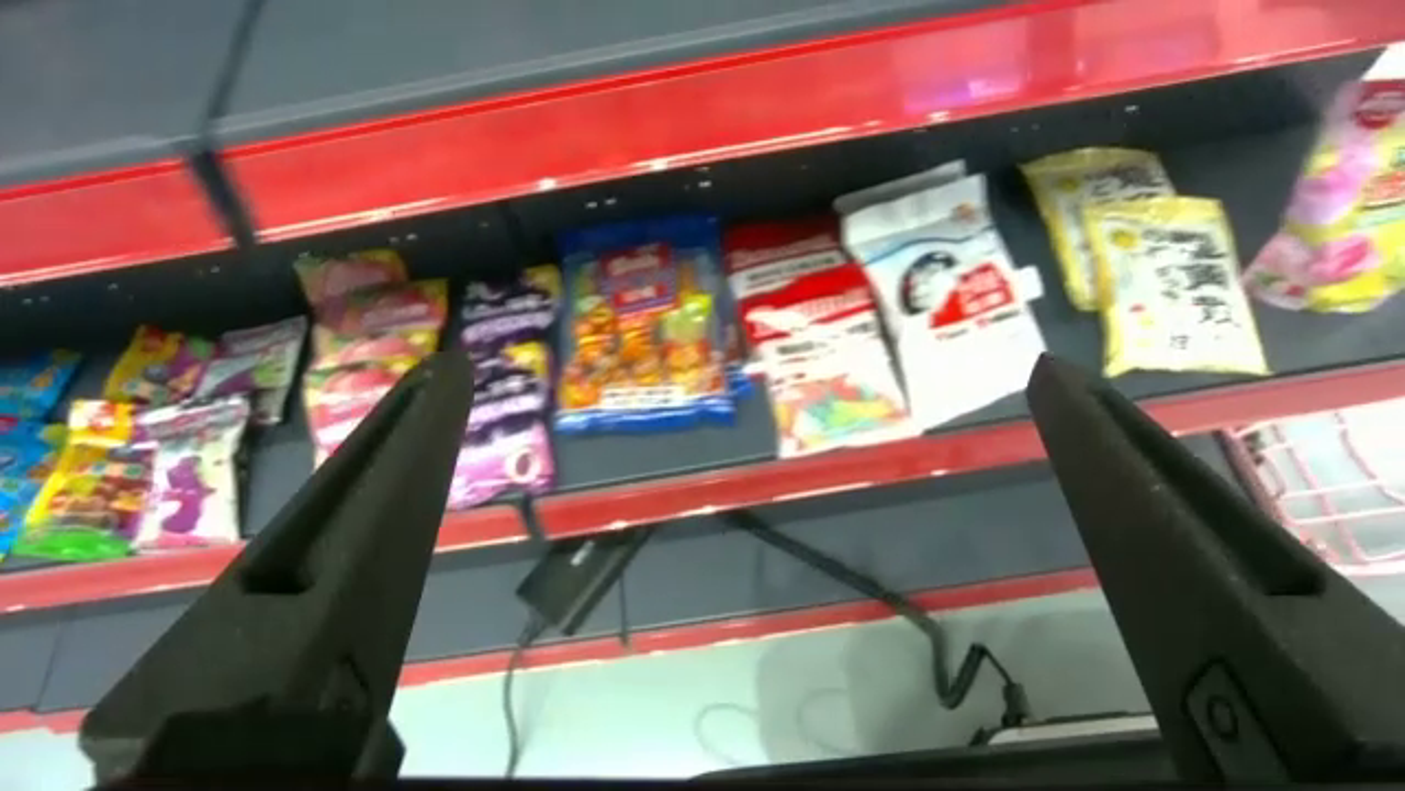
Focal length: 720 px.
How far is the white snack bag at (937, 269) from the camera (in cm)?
67.8
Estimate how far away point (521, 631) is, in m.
0.973
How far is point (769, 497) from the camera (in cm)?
66.7
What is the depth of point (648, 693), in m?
1.020
